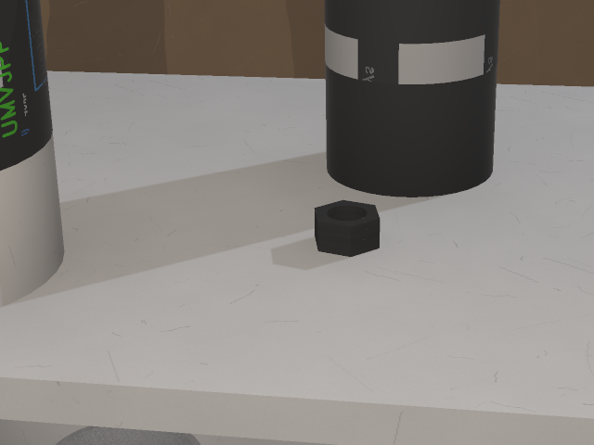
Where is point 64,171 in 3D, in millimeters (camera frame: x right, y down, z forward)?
(-85, -19, 469)

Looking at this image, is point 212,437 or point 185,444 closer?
point 185,444

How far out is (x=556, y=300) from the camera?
0.363m

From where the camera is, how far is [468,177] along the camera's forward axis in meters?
0.442

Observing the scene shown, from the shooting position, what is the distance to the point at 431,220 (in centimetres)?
41.9

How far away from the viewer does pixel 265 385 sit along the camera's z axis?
322mm

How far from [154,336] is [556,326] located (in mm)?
109

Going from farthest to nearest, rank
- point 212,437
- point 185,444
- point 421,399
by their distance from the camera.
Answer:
point 212,437
point 185,444
point 421,399

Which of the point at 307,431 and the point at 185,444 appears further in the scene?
the point at 185,444

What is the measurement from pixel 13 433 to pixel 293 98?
0.828 feet

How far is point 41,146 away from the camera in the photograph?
0.370 meters

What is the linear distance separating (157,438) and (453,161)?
0.196 meters

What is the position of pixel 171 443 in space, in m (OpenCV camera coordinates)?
(-0.054, 0.094, 0.547)

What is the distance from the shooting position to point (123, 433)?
21.71 inches

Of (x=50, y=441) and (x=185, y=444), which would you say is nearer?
(x=185, y=444)

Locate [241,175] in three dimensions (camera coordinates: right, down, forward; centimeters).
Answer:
(-2.0, -1.7, 46.1)

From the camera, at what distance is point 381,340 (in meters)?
0.343

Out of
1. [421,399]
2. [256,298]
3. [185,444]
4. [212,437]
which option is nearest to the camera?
[421,399]

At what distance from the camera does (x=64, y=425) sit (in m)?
0.663

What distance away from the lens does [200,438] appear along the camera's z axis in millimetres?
652

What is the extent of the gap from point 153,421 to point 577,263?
14.0 centimetres

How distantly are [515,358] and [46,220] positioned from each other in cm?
14.2

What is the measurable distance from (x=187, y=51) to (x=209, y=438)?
30.9 centimetres
